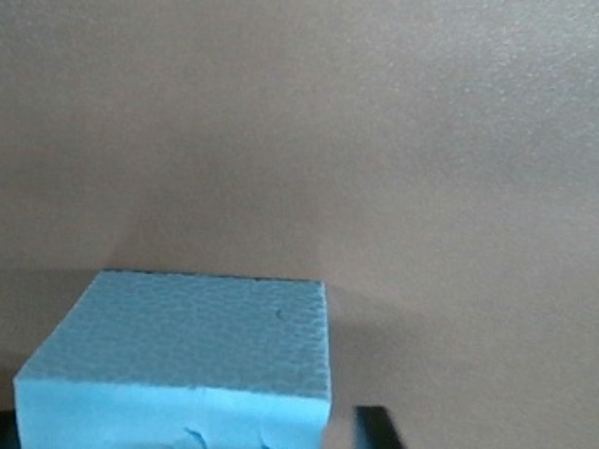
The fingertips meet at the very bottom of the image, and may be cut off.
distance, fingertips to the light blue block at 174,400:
45mm
